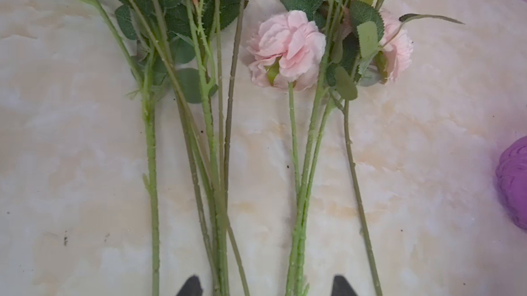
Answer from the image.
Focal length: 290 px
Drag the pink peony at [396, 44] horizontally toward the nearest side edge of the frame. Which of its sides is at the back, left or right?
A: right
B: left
B
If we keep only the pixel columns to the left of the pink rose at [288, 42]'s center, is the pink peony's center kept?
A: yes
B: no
B
